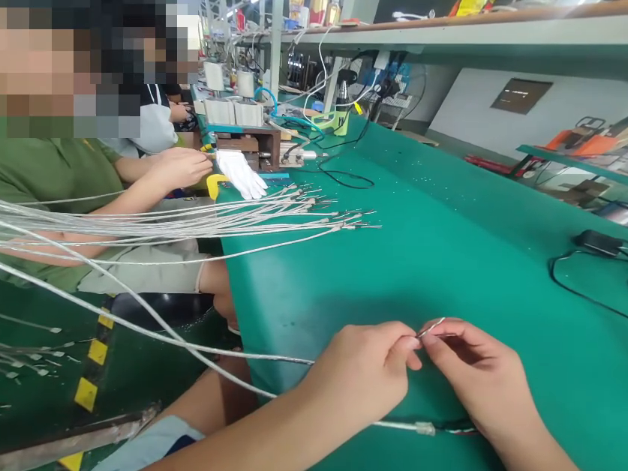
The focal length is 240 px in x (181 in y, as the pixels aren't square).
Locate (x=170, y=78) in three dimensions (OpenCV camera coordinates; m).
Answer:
(-0.704, -1.036, 1.192)

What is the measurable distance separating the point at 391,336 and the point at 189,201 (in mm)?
849

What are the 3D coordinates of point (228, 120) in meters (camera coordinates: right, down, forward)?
(-0.171, -0.309, 0.477)

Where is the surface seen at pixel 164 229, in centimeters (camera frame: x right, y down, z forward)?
(-21.7, -1.3, 36.7)

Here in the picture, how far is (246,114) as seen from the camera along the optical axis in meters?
0.480

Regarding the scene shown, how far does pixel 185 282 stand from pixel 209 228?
30.3 cm

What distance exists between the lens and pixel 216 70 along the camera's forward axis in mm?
420

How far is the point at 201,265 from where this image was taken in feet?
2.040

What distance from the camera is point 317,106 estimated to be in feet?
5.190

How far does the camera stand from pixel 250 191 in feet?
1.697

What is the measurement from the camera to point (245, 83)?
0.445m

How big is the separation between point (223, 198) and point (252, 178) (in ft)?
0.278

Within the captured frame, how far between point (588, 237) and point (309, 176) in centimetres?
78.7

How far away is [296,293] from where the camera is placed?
0.342m

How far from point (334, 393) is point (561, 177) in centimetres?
463.2

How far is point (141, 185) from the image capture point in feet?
1.584

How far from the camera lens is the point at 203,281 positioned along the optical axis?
0.628m

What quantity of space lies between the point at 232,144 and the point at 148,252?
0.407 meters
